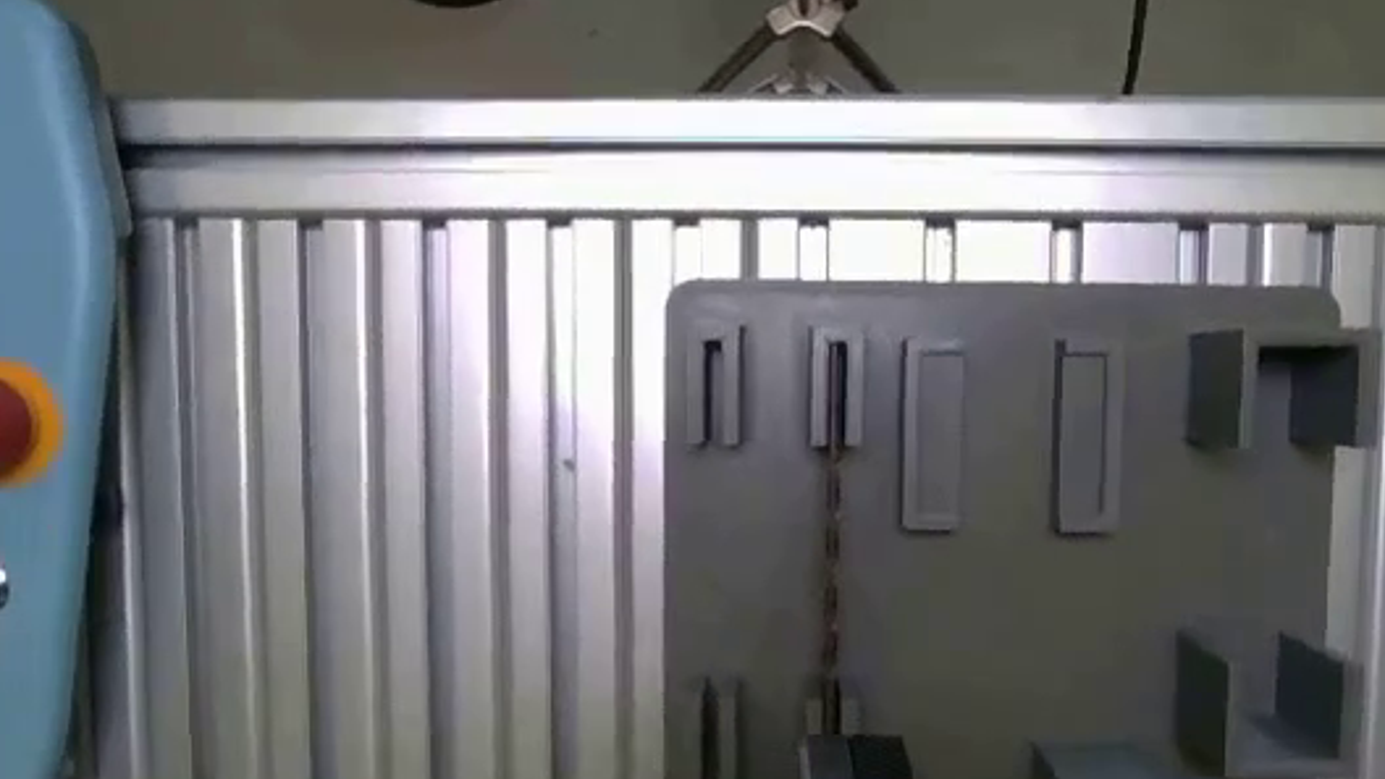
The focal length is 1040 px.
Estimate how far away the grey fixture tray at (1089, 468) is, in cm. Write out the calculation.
True size ≈ 20.4 cm
Edges: (667, 580), (1322, 591)
Size in pixels = √((1322 - 667)² + (591 - 580)²) = 655 px
Depth = focal length × true size / size in pixels = 1040 × 20.4 / 655 = 32.4 cm
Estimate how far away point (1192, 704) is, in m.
0.31
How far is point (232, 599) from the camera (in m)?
0.33
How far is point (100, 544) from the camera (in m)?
0.33
